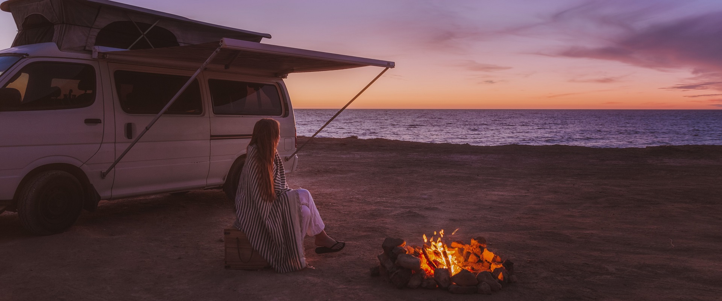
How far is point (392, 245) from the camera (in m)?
4.332
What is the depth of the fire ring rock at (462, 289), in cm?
393.9
